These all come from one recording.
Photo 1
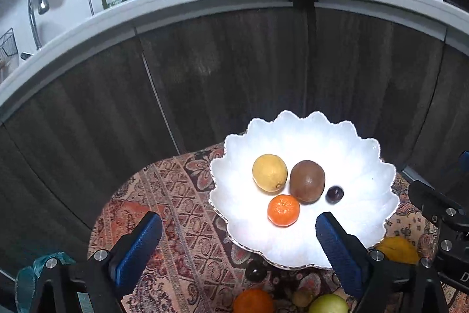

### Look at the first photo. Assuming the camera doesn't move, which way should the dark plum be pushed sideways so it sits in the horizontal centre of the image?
left

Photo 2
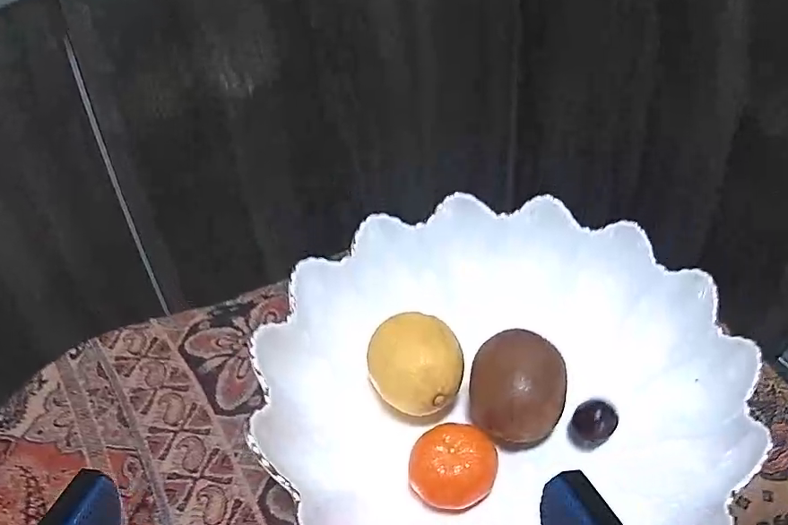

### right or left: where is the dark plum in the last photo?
right

